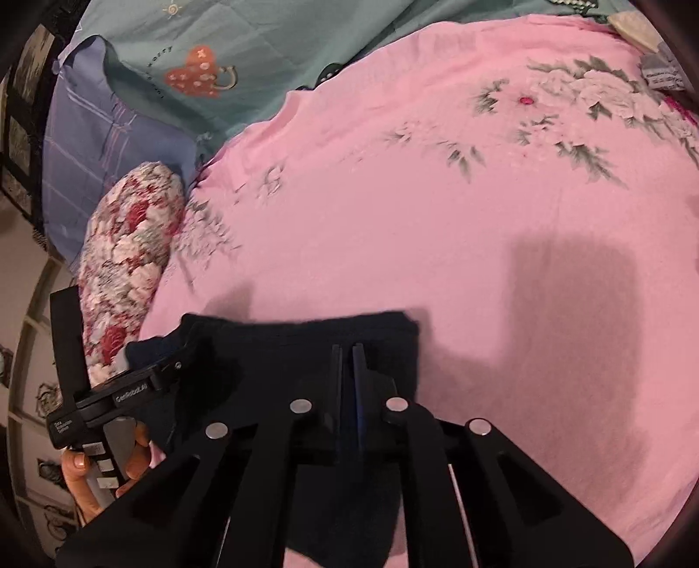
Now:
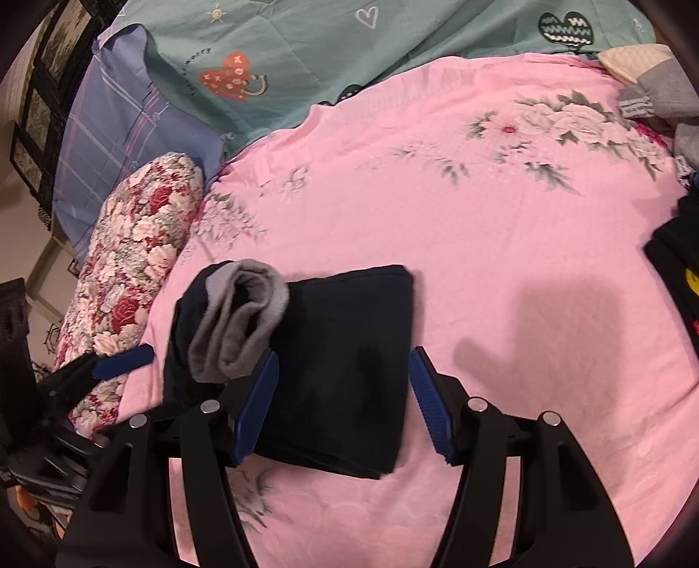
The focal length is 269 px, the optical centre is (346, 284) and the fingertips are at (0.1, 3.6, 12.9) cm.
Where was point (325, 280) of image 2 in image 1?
[300, 331]
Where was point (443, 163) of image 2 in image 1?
[447, 147]
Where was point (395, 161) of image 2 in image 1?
[386, 149]
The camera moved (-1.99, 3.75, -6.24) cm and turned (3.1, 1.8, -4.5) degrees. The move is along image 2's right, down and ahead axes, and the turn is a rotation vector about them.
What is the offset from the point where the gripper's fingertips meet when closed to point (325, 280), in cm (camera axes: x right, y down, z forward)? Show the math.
In image 1: (300, 331)
Lens distortion: small
Corrected for the turn = (300, 331) rotated by (-3.1, -1.8, 4.5) degrees = (287, 342)
Parallax in y = 342 - 280 = 62 px
Pixels from centre = 342 - 284 = 58 px
Depth = (focal length * move down - pixels from centre * move ahead) / parallax = (269 * 3.75 - 58 * (-6.24)) / 62 = (1008.75 - (-361.92)) / 62 = 1370.67 / 62 = 22.1 cm
Right of the camera = (x - centre x) * depth / focal length = (325 - 346) * 22.1 / 269 = -1.7 cm
Down from the camera = (y - centre y) * depth / focal length = (280 - 284) * 22.1 / 269 = -0.3 cm
Offset = (right, down, depth) - fingertips = (-1.7, -0.3, 22.1) - (0.1, 3.6, 12.9) = (-1.8, -3.9, 9.2) cm
Would the fingertips close on that exact spot? no
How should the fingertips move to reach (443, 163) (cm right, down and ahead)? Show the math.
In image 1: (447, 147)
Lens distortion: too large to triangulate
Estimated depth: about 27.0 cm
Right of the camera: about 11.1 cm
Down from the camera: about -13.9 cm
Offset = (right, down, depth) - fingertips = (11.1, -13.9, 27.0) - (0.1, 3.6, 12.9) = (11.0, -17.5, 14.1) cm
Would the fingertips close on that exact spot? no
